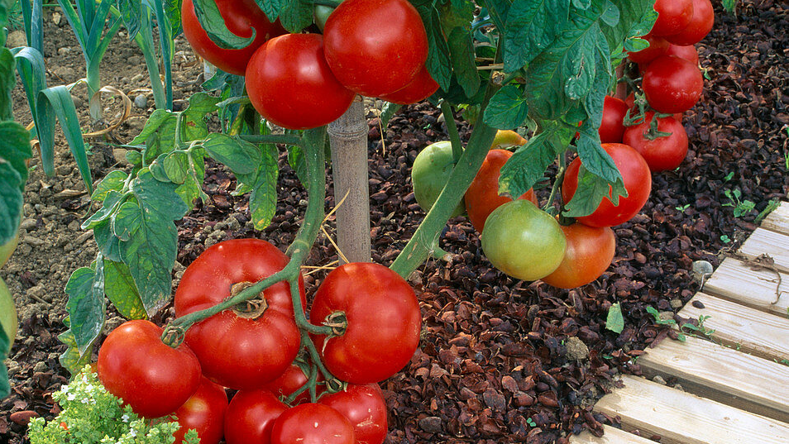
Query: Tell me the width of the green tomato at [523, 241] in the real world. Tell me briefly.
Result: Just about 2.6 inches.
Query: What's the minimum gripper opening that fits around the ripe tomato at [239, 330]? Tell me briefly.
Result: Just about 4.0 inches.
